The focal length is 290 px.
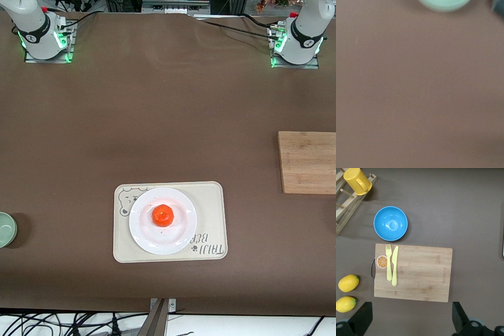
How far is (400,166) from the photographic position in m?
0.61

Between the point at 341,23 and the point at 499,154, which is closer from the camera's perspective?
the point at 341,23

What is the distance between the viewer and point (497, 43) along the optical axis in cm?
55.8

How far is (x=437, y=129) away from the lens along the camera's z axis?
0.59 meters

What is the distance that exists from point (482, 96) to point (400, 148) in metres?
0.20

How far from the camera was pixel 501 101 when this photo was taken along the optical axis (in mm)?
579

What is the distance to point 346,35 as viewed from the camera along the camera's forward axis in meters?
0.55

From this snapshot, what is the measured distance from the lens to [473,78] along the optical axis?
571mm

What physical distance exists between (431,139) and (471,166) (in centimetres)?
10.5

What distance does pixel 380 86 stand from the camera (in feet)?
1.88

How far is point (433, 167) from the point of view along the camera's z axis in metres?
0.61

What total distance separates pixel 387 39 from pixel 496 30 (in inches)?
8.24

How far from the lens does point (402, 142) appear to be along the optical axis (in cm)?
59.5

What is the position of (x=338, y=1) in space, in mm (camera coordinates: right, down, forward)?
(-155, -158, 543)

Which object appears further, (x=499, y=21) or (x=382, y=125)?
(x=382, y=125)

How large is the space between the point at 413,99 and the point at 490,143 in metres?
0.18

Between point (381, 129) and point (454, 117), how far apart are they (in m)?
0.15

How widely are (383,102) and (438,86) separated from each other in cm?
11.5

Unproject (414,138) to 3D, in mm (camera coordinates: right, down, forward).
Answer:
(-11, 114, 594)

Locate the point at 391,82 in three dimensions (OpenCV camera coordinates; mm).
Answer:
(-57, -3, 572)
